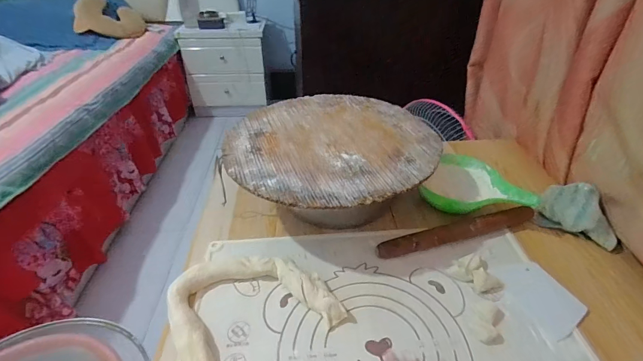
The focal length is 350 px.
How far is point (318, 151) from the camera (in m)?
0.59
